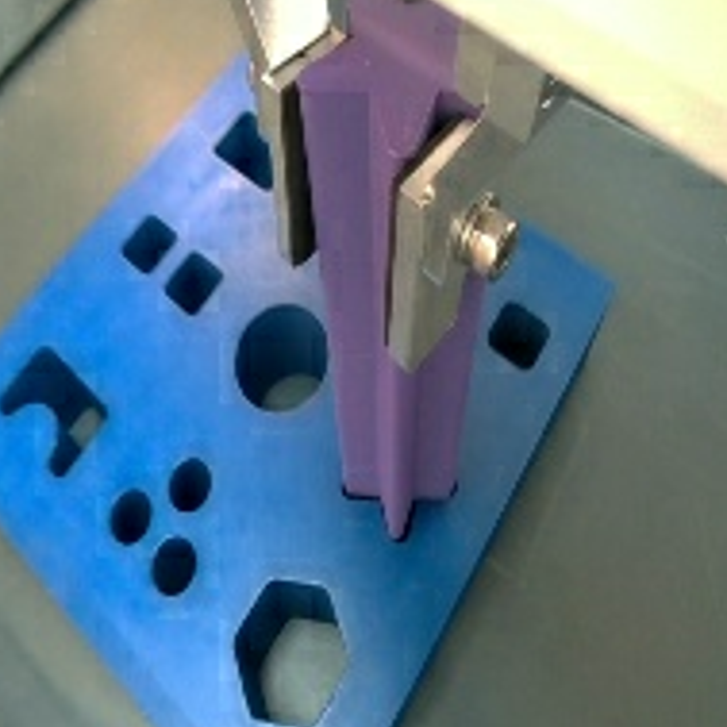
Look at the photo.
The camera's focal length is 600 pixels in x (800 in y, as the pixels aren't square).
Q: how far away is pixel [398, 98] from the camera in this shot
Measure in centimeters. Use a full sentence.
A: Seen from the camera, pixel [398, 98] lies at a depth of 12.1 centimeters.
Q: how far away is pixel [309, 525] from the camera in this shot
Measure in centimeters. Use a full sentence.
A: Seen from the camera, pixel [309, 525] lies at a depth of 24.1 centimeters.
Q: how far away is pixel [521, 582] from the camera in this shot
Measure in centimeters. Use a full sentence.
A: Seen from the camera, pixel [521, 582] lies at a depth of 27.7 centimeters.
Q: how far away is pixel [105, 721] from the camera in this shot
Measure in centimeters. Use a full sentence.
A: Seen from the camera, pixel [105, 721] lies at a depth of 25.8 centimeters.
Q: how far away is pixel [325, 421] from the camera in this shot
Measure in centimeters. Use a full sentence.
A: Seen from the camera, pixel [325, 421] lies at a depth of 25.8 centimeters.
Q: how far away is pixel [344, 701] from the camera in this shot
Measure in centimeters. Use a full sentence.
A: Seen from the camera, pixel [344, 701] lies at a depth of 21.4 centimeters.
